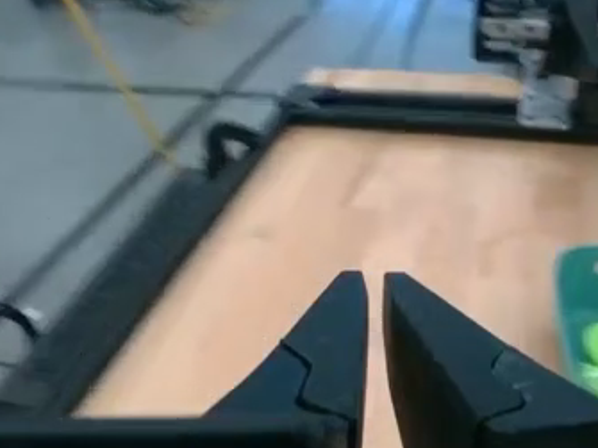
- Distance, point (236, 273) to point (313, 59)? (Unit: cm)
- 260.3 centimeters
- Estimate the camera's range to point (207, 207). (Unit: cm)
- 59.1 centimeters
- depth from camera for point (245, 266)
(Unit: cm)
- 52.9 centimeters
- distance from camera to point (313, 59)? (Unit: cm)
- 296.2 centimeters
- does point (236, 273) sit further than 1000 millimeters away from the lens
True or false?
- False
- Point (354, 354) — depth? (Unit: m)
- 0.073 meters
